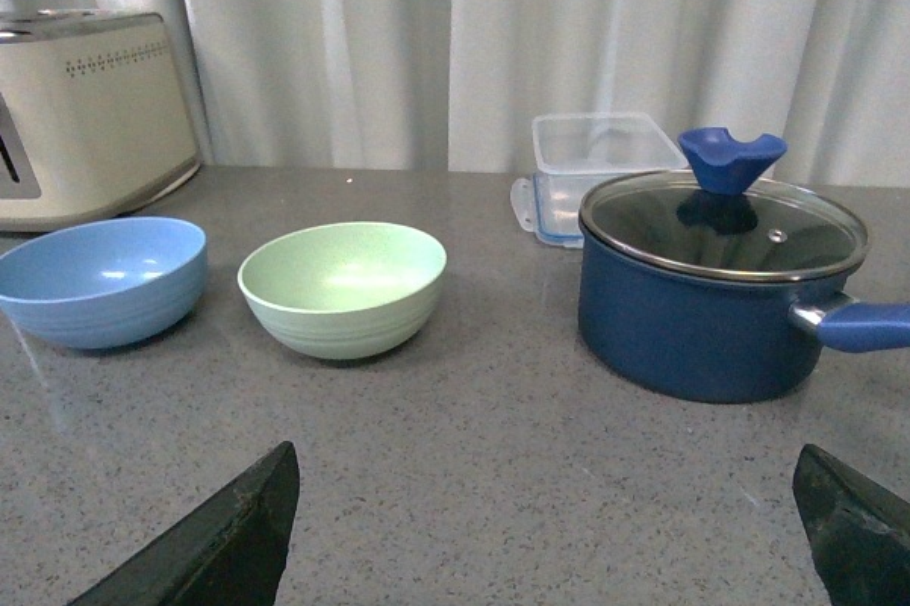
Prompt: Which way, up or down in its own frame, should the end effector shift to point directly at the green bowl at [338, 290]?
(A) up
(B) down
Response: B

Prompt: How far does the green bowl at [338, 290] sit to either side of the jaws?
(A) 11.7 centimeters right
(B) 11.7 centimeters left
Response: B

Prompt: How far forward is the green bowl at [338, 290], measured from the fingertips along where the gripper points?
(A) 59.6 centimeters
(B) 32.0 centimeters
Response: B

